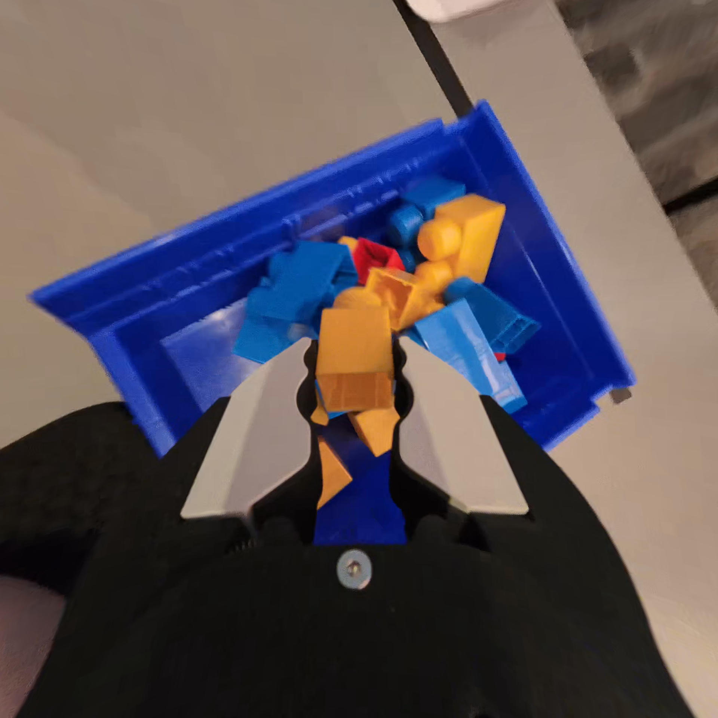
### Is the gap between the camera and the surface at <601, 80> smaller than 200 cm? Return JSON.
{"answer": true}

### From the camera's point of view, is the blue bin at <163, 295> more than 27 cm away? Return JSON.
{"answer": false}

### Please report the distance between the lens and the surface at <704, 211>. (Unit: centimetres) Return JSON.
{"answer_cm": 130.8}

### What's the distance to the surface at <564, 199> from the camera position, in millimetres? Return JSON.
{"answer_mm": 322}

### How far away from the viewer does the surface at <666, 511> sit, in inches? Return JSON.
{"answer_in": 12.6}

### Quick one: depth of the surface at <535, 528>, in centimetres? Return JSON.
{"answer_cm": 6.0}

